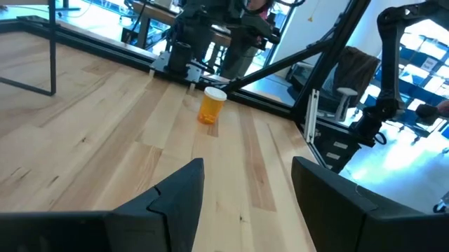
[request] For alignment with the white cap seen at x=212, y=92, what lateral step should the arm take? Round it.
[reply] Something like 4 centimeters left.
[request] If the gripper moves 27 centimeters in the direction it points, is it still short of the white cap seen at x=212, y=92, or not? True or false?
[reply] True
